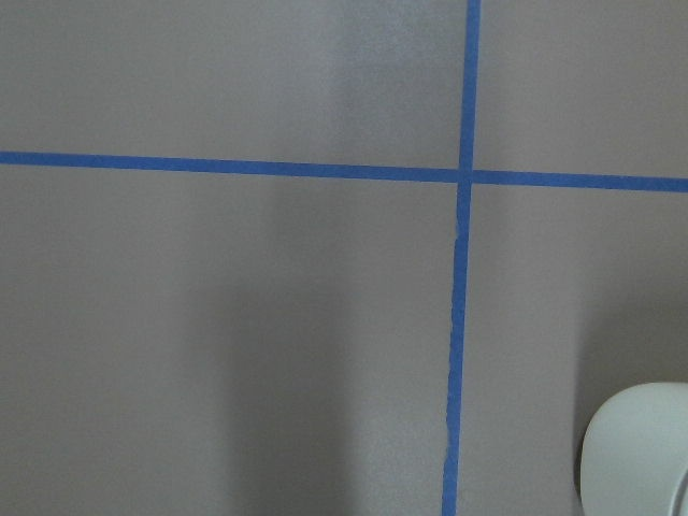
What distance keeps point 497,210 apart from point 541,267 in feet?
0.172

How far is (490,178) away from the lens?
14.47 inches

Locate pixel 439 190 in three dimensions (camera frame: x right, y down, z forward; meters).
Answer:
(0.070, -0.049, 0.370)

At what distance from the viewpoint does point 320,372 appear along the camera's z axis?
370 mm

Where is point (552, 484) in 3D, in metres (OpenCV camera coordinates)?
(0.148, 0.164, 0.356)

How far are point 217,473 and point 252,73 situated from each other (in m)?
0.304

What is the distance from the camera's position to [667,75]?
362 mm

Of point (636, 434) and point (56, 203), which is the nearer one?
point (636, 434)

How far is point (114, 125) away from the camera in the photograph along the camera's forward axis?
1.272 ft

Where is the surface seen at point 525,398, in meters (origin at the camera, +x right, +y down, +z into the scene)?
(0.130, 0.103, 0.359)

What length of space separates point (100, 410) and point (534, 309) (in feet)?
1.097

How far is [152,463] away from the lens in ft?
1.229

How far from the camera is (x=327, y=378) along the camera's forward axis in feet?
1.211

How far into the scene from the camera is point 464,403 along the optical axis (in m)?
0.362

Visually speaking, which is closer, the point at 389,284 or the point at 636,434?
the point at 636,434

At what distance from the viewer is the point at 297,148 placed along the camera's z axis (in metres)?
0.378

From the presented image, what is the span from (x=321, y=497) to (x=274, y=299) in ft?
0.491

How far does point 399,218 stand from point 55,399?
29.7 cm

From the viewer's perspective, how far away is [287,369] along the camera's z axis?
0.371 m

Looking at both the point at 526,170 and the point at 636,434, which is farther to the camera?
the point at 526,170

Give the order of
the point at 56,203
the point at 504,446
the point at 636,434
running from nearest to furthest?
the point at 636,434 → the point at 504,446 → the point at 56,203

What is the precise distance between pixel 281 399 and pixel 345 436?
55 mm

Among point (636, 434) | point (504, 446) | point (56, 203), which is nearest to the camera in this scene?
point (636, 434)
